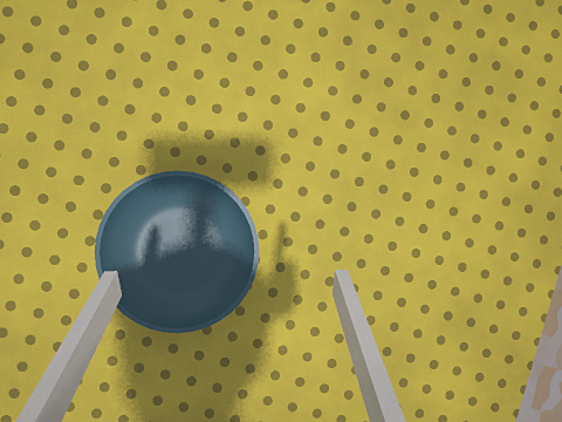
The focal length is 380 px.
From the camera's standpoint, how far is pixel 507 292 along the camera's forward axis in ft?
0.966

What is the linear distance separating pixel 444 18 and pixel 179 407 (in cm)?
32.7

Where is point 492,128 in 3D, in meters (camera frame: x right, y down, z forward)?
(0.150, -0.059, 0.290)

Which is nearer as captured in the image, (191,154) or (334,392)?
(191,154)

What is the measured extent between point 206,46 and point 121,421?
0.844 feet

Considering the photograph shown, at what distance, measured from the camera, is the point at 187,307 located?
0.245 metres

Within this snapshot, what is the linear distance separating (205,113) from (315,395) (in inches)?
8.22

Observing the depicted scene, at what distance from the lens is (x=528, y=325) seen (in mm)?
298

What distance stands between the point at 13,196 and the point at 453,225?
30.1cm

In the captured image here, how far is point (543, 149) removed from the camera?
29.8cm

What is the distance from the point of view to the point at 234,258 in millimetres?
251

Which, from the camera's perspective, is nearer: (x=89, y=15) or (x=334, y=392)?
(x=89, y=15)

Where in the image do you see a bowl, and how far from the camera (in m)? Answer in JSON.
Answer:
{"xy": [178, 251], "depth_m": 0.249}

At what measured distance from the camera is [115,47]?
0.798 ft

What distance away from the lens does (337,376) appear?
273mm

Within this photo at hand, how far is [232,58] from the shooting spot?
25.7 centimetres

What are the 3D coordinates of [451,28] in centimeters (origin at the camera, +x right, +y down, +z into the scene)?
(11.9, -12.9, 28.4)
